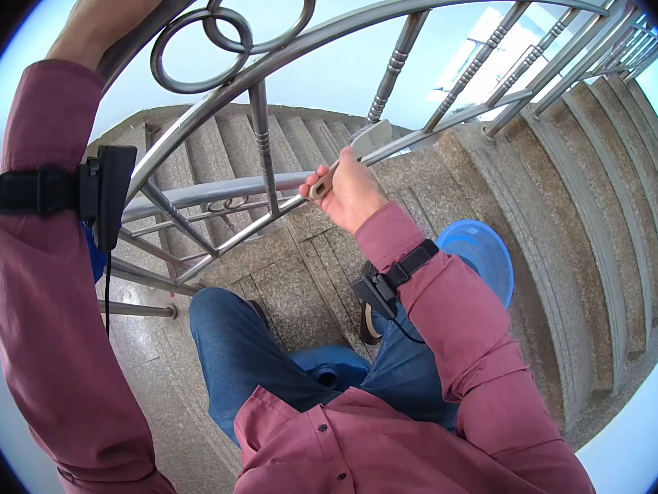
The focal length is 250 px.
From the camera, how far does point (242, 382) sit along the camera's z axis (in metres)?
0.377

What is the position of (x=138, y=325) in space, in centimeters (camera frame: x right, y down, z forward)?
(-124.2, 48.9, 123.3)

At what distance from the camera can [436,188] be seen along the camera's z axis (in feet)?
2.768

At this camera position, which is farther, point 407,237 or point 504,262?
point 504,262

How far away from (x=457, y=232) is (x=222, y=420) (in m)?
0.802

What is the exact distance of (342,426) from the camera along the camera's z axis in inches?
10.53

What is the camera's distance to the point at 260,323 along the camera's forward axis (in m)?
0.479

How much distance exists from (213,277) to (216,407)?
0.814m

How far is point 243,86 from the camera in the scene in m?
0.239

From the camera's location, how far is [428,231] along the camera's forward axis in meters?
0.784

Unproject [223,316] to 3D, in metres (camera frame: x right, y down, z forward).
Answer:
(-0.195, 0.125, 0.424)

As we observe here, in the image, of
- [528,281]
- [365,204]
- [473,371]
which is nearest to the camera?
[473,371]

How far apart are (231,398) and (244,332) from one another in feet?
0.426

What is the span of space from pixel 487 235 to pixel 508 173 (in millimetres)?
293

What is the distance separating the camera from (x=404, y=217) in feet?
0.972

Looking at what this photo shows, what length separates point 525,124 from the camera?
0.701 meters

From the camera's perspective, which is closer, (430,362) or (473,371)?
(473,371)

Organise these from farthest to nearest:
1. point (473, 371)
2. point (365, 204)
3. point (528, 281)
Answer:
point (528, 281) > point (365, 204) > point (473, 371)

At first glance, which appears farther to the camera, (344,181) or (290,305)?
(290,305)

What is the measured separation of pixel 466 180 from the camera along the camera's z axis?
82.3 cm

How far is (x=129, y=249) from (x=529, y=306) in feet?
7.521

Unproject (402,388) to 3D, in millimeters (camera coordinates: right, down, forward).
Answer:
(116, 225, 347)

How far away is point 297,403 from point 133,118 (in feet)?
7.860
